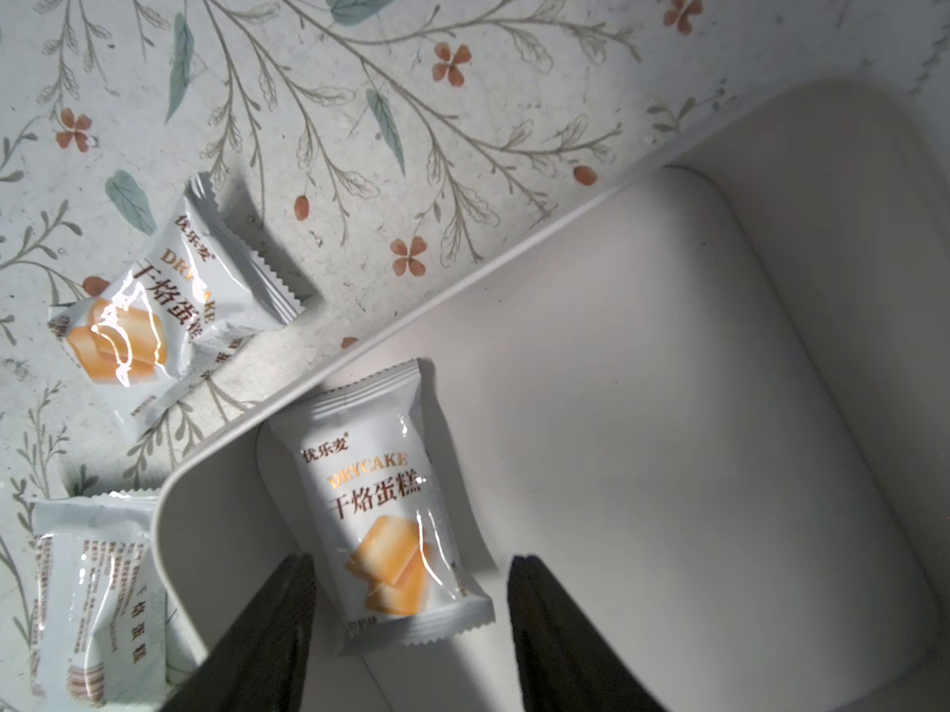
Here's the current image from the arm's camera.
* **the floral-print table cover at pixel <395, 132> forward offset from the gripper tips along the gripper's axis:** 3.8 inches.
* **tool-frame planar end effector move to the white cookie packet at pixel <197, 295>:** 3.0 inches to the left, then 1.7 inches up.
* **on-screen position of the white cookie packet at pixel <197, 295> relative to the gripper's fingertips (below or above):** Above.
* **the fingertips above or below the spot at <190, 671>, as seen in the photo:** Above.
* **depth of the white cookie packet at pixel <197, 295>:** 5.3 inches.
